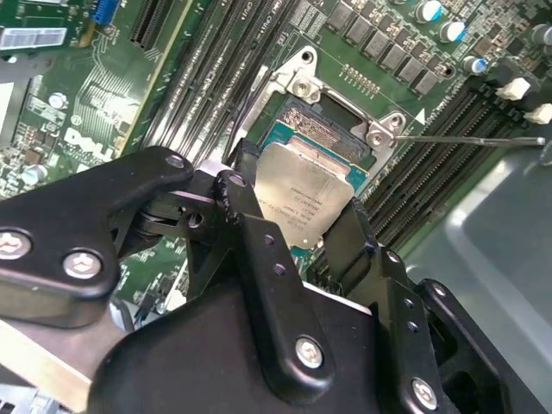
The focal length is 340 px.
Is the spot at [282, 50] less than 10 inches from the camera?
yes
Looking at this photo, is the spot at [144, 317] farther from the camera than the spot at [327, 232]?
yes
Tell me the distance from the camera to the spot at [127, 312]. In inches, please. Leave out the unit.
8.3
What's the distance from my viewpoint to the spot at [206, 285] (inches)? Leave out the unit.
3.8
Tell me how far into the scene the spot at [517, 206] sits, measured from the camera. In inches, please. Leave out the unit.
6.7
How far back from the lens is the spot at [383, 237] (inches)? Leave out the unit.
8.2
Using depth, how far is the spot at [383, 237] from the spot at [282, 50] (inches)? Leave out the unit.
4.8
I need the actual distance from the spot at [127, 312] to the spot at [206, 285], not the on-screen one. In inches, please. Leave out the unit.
5.6
